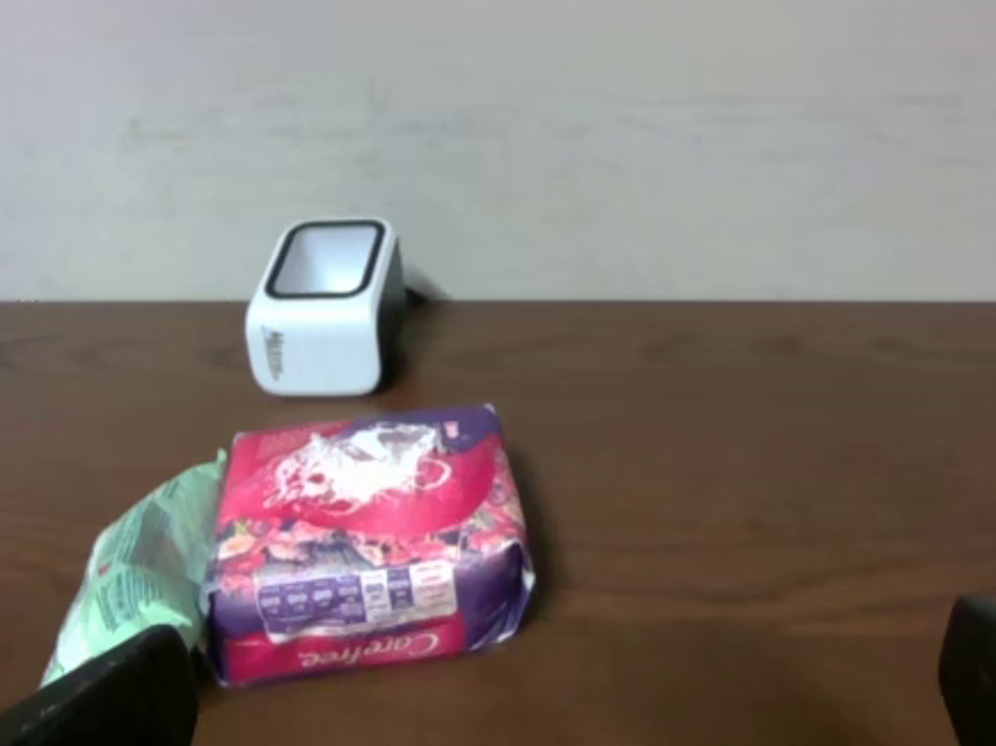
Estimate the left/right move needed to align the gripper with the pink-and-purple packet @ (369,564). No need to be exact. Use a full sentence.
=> In the left-right direction, the pink-and-purple packet @ (369,564) is displaced from the claw by 69 mm left.
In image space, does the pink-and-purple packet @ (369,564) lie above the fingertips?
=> Yes.
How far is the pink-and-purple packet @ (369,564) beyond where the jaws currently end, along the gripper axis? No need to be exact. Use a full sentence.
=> The approach depth from the fingertips to the pink-and-purple packet @ (369,564) is about 159 mm.
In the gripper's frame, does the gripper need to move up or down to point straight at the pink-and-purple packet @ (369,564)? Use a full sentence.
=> In the end effector's frame, pointing straight at the pink-and-purple packet @ (369,564) requires the gripper to move down.
